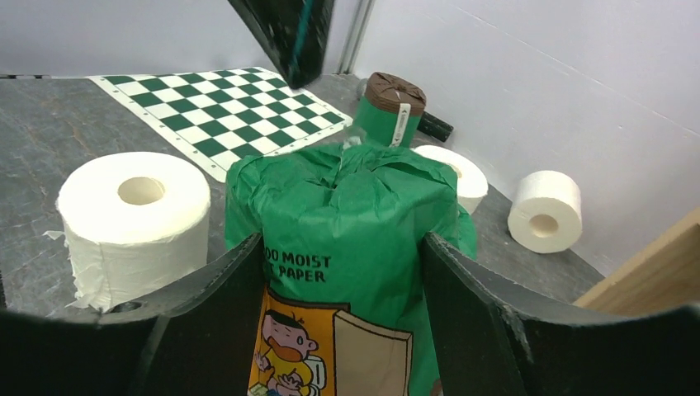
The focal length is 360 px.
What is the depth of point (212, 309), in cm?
8.5
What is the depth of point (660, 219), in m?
0.541
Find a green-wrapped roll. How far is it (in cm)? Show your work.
Location: (392, 102)
Endpoints: (361, 99), (418, 122)
Apparent size = sqrt((418 - 361)**2 + (122 - 99)**2) = 61 px
True size ~ 10.7 cm
Distance from the camera = focal length * true size / apparent size = 360 * 10.7 / 61 = 63.1 cm
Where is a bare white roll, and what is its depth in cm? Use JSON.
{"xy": [134, 197], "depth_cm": 29.9}
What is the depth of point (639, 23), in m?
0.512
